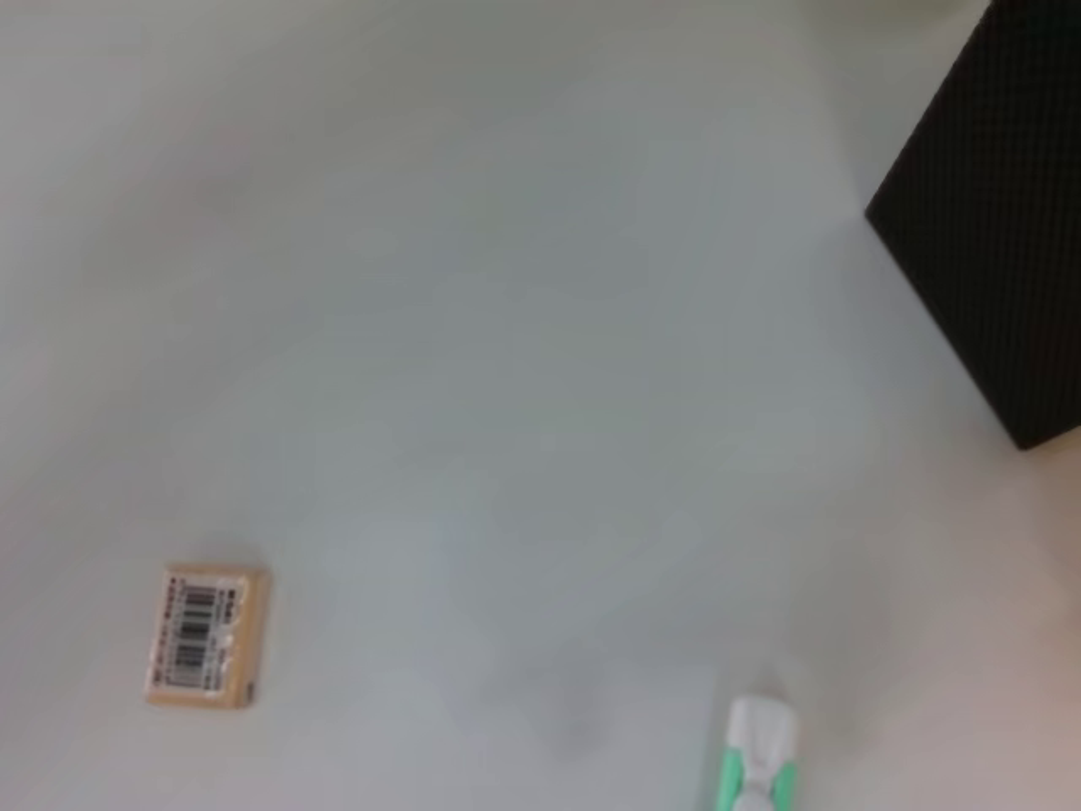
Can you estimate how wide the eraser seen at (206, 636) actually is in centimeters? Tell me briefly.
Answer:
About 2.3 cm across.
How far would I have to move to get from the eraser seen at (206, 636) to the pen holder seen at (997, 220) in a straight line in centimeters? Tell me briefly.
Answer:
The distance is about 19.2 cm.
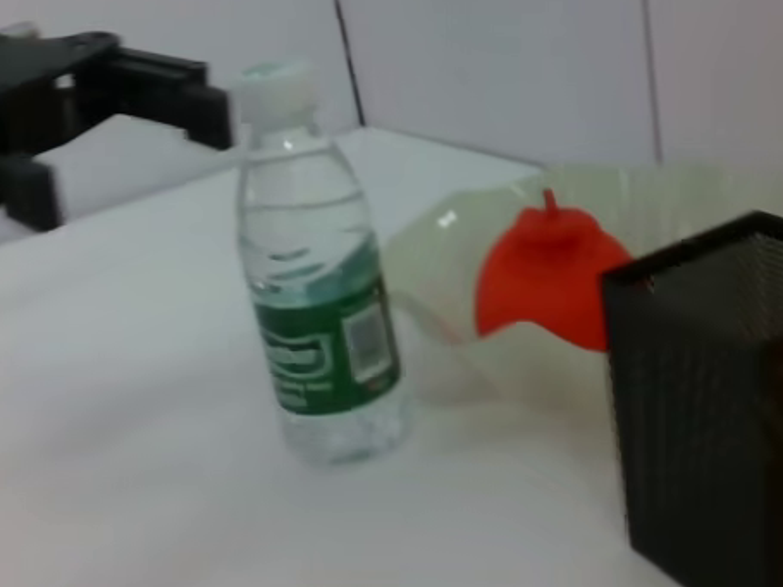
Can you estimate how wide the whole bottle seen at (320, 333) actually is in centimeters? Tell me briefly.
Answer:
About 5.9 cm across.
